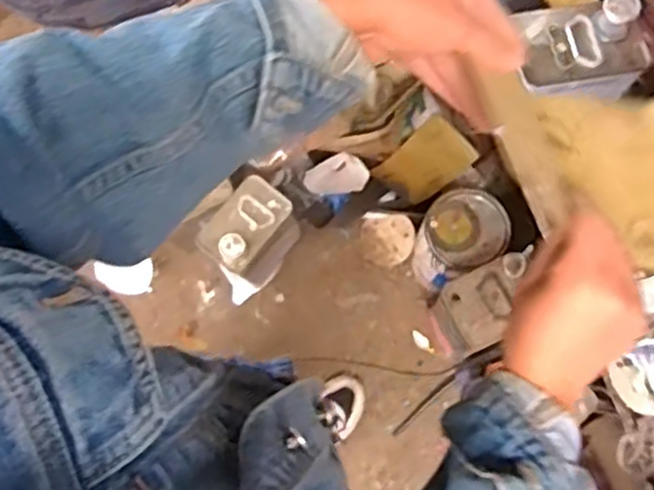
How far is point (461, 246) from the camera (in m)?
1.354
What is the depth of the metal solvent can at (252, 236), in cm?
139.8
